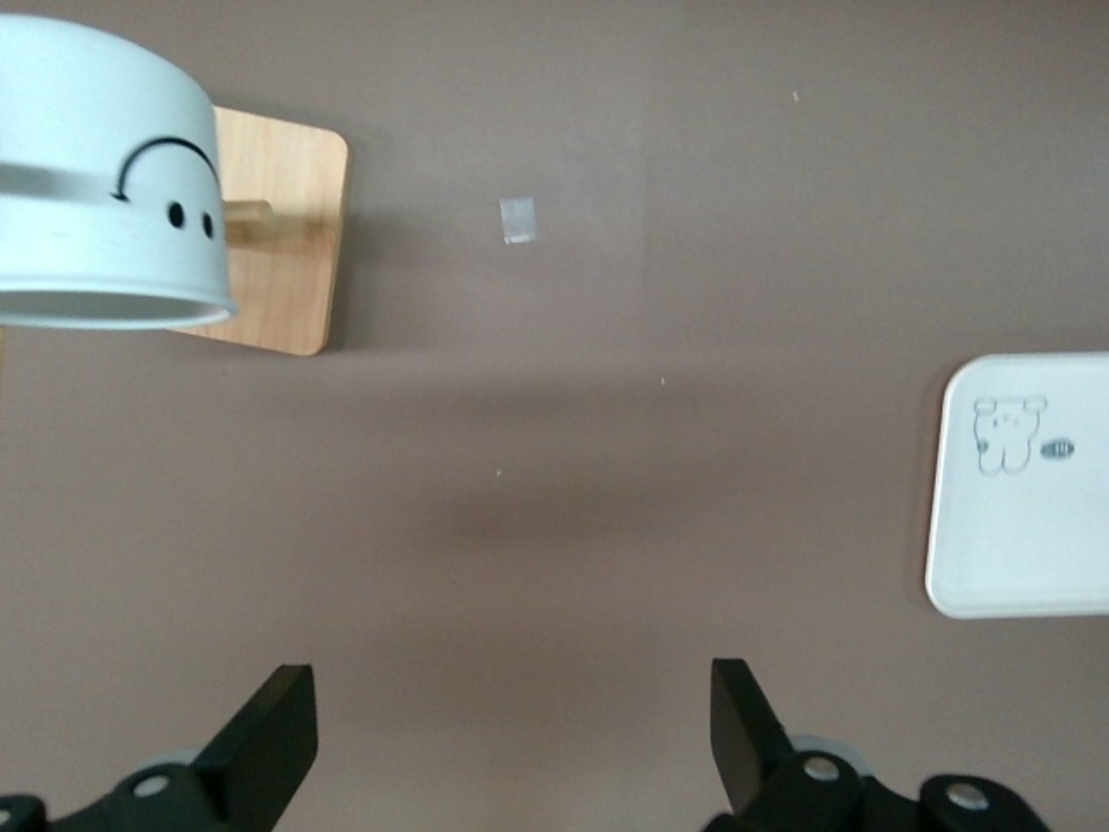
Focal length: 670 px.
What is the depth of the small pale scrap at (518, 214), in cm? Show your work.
Real size: about 3.2 cm
Opposite edges: (518, 198), (518, 243)
Apparent size = 243 - 198 = 45 px
Distance from the camera = focal length * real size / apparent size = 670 * 3.2 / 45 = 47.6 cm
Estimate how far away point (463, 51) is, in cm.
46.6
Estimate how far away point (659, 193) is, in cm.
49.1
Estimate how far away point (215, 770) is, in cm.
11.3
